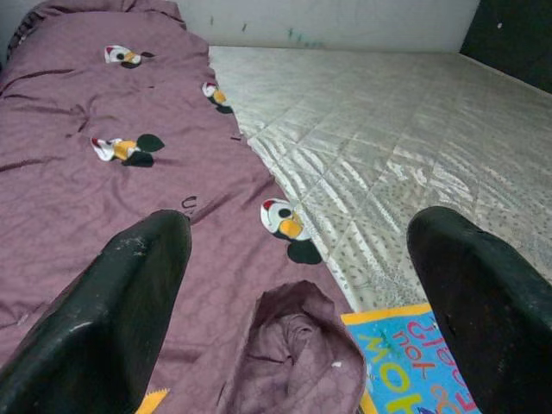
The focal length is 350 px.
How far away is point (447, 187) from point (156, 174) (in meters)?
0.550

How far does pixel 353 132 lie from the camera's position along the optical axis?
0.842 metres

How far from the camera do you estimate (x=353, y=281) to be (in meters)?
0.483

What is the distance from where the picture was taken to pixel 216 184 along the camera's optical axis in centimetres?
57.6

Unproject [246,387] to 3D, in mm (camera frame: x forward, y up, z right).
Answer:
(307, -157, -27)

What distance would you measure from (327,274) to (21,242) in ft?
1.291

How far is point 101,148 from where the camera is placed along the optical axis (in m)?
0.629

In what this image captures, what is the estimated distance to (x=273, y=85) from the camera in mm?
1023

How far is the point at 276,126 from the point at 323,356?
596 mm

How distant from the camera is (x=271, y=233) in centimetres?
50.4

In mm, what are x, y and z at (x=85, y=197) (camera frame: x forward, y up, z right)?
(530, 16, -289)

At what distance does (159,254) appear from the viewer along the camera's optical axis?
0.256ft

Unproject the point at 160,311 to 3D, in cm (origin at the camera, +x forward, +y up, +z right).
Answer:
(8.0, -2.4, -2.7)

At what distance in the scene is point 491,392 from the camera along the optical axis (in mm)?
67

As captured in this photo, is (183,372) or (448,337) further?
(183,372)

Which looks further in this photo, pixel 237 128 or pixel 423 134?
pixel 423 134

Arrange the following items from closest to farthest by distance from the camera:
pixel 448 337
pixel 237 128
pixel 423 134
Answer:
pixel 448 337 < pixel 237 128 < pixel 423 134

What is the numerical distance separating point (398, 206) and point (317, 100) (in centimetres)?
46.5

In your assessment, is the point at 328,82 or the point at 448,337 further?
the point at 328,82

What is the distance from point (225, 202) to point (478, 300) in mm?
490

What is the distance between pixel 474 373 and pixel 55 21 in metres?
1.224

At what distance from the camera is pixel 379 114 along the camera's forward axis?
94.9 cm

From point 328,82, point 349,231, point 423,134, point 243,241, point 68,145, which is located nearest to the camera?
point 243,241
